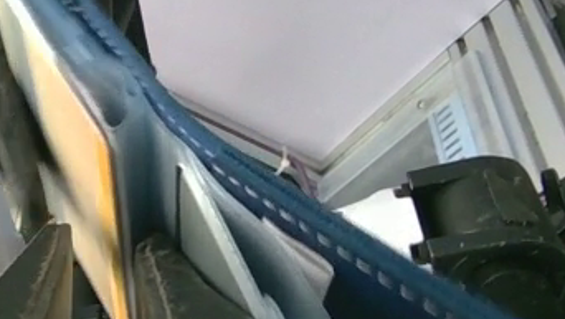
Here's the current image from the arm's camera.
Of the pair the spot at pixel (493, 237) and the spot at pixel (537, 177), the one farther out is the spot at pixel (537, 177).
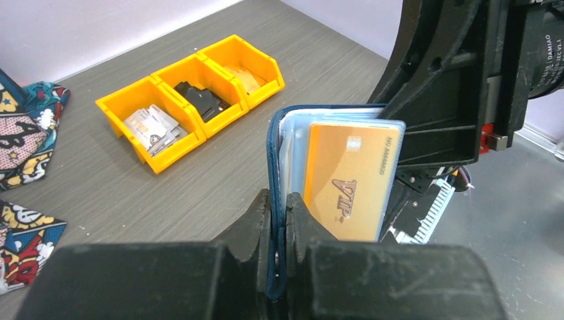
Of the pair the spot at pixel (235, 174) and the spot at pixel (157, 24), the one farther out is the spot at pixel (157, 24).
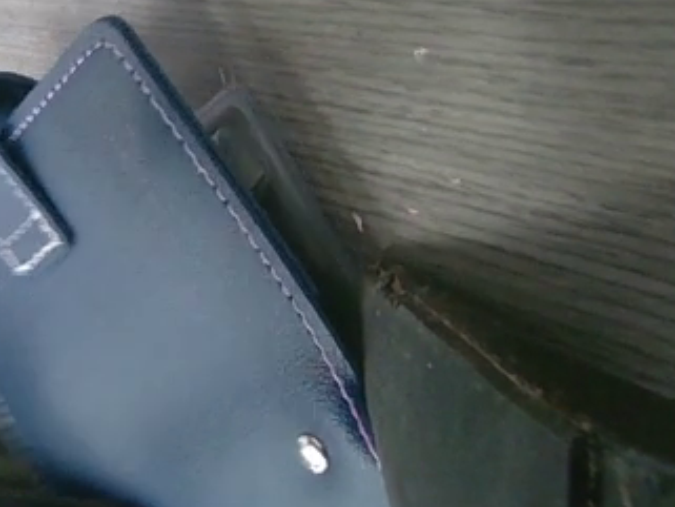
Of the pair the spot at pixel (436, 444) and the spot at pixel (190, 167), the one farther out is the spot at pixel (190, 167).
